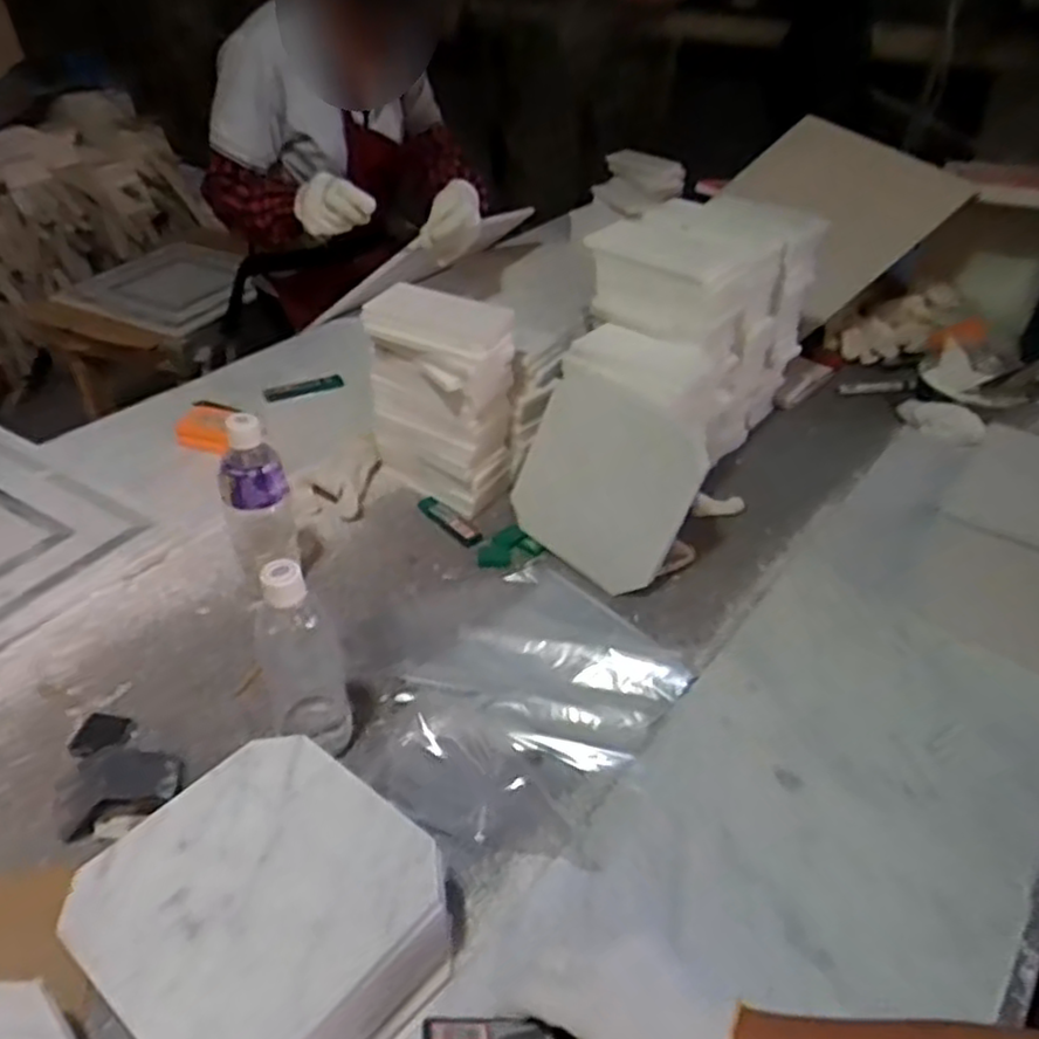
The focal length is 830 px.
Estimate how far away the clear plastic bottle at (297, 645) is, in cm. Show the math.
Edge pixels: (286, 558), (332, 756)
Actual size ≈ 16.7 cm
Size in the image = sqrt((332 - 286)^2 + (756 - 558)^2) = 203 px
Depth = focal length * actual size / size in the image = 830 * 16.7 / 203 = 68.3 cm
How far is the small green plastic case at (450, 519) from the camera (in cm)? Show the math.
Edge pixels: (421, 499), (478, 543)
Actual size ≈ 8.6 cm
Size in the image = sqrt((478 - 421)^2 + (543 - 499)^2) = 72 px
Depth = focal length * actual size / size in the image = 830 * 8.6 / 72 = 99.1 cm
